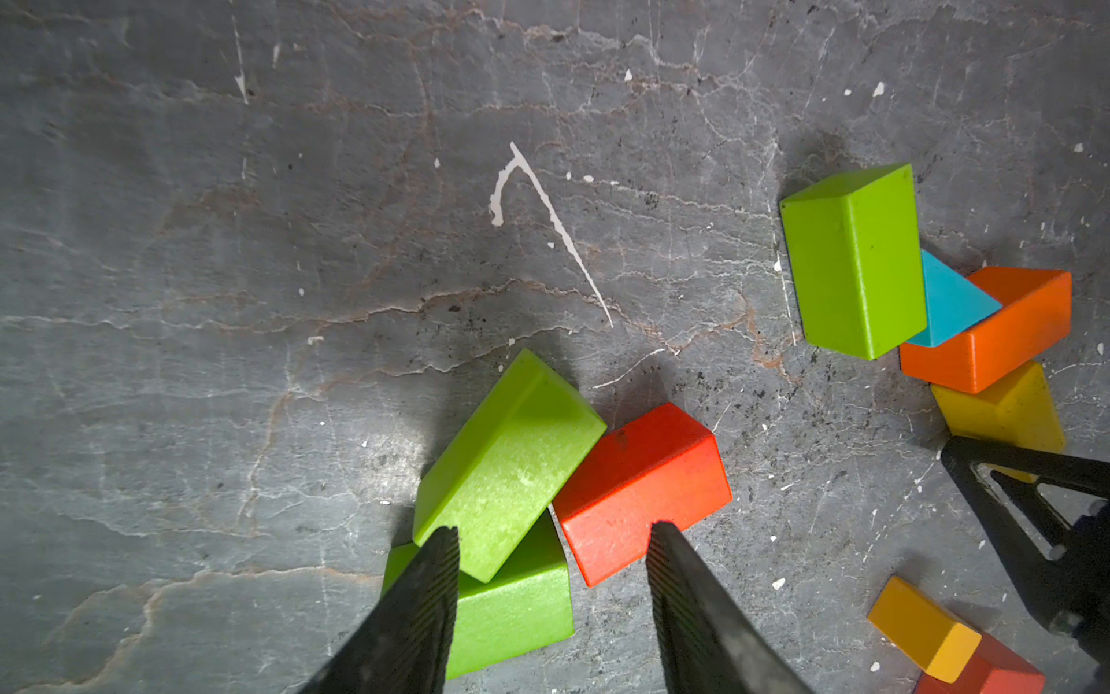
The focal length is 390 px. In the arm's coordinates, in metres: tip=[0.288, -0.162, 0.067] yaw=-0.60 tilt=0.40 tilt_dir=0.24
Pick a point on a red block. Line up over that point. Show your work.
Red block: at (649, 475)
Where the gripper would land: (531, 496)
Error right in the picture ≈ 0.040 m
Error up in the picture ≈ 0.001 m
Picture right, in the arm's axes = (cos(yaw), sin(yaw)) = (cos(-0.60), sin(-0.60)) = (0.825, -0.565)
Picture up, in the arm's axes = (-sin(yaw), cos(yaw)) = (0.565, 0.825)
Move = error right × picture right + error up × picture up = 0.040 × (0.825, -0.565) + 0.001 × (0.565, 0.825) = (0.034, -0.022) m
Target = tip + move = (0.288, -0.162) + (0.034, -0.022) = (0.322, -0.184) m
Length of the move = √(0.034² + (-0.022)²) = 0.040 m
Lined up before moving (within 0.02 m)? 0.040 ≥ 0.02, so no
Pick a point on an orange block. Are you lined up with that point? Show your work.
Orange block: at (996, 345)
Where the gripper would land: (531, 496)
Error right in the picture ≈ 0.198 m
Error up in the picture ≈ 0.035 m
Picture right, in the arm's axes = (cos(yaw), sin(yaw)) = (cos(-0.60), sin(-0.60)) = (0.825, -0.565)
Picture up, in the arm's axes = (-sin(yaw), cos(yaw)) = (0.565, 0.825)
Move = error right × picture right + error up × picture up = 0.198 × (0.825, -0.565) + 0.035 × (0.565, 0.825) = (0.183, -0.083) m
Target = tip + move = (0.288, -0.162) + (0.183, -0.083) = (0.471, -0.245) m
Length of the move = √(0.183² + (-0.083)²) = 0.201 m
Lined up (within 0.02 m)? 0.201 ≥ 0.02, so no
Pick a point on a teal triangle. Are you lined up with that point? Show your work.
Teal triangle: at (957, 305)
Where the gripper would land: (531, 496)
Error right in the picture ≈ 0.170 m
Error up in the picture ≈ 0.051 m
Picture right, in the arm's axes = (cos(yaw), sin(yaw)) = (cos(-0.60), sin(-0.60)) = (0.825, -0.565)
Picture up, in the arm's axes = (-sin(yaw), cos(yaw)) = (0.565, 0.825)
Move = error right × picture right + error up × picture up = 0.170 × (0.825, -0.565) + 0.051 × (0.565, 0.825) = (0.169, -0.054) m
Target = tip + move = (0.288, -0.162) + (0.169, -0.054) = (0.457, -0.216) m
Length of the move = √(0.169² + (-0.054)²) = 0.177 m
Lined up (within 0.02 m)? 0.177 ≥ 0.02, so no
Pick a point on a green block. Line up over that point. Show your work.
Green block: at (850, 220)
Where the gripper would land: (531, 496)
Error right in the picture ≈ 0.110 m
Error up in the picture ≈ 0.080 m
Picture right, in the arm's axes = (cos(yaw), sin(yaw)) = (cos(-0.60), sin(-0.60)) = (0.825, -0.565)
Picture up, in the arm's axes = (-sin(yaw), cos(yaw)) = (0.565, 0.825)
Move = error right × picture right + error up × picture up = 0.110 × (0.825, -0.565) + 0.080 × (0.565, 0.825) = (0.136, 0.004) m
Target = tip + move = (0.288, -0.162) + (0.136, 0.004) = (0.424, -0.158) m
Length of the move = √(0.136² + 0.004²) = 0.136 m
Lined up before moving (within 0.02 m)? 0.136 ≥ 0.02, so no
